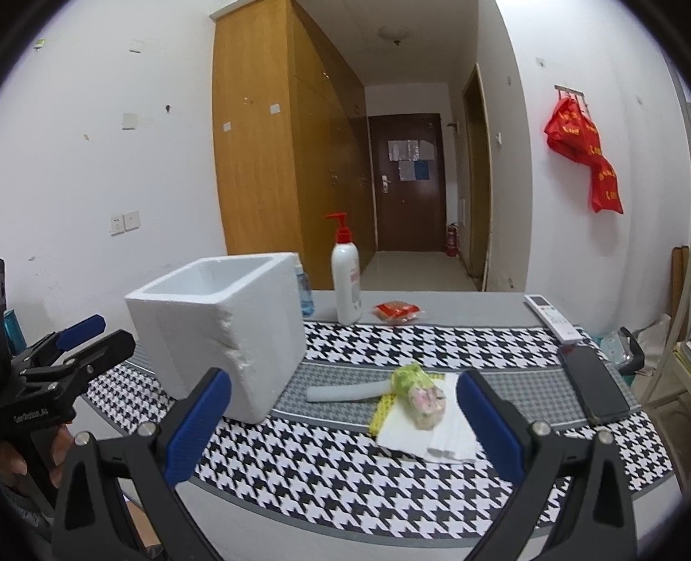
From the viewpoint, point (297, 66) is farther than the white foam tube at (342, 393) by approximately 102.9 cm.
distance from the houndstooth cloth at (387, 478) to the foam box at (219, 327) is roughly 21.3 cm
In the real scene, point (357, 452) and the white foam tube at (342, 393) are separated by 8.6 cm, point to point.
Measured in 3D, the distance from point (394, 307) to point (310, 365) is 19.6 cm.
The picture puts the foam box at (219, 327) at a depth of 23.1 cm.
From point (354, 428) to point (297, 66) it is 191.9 cm.
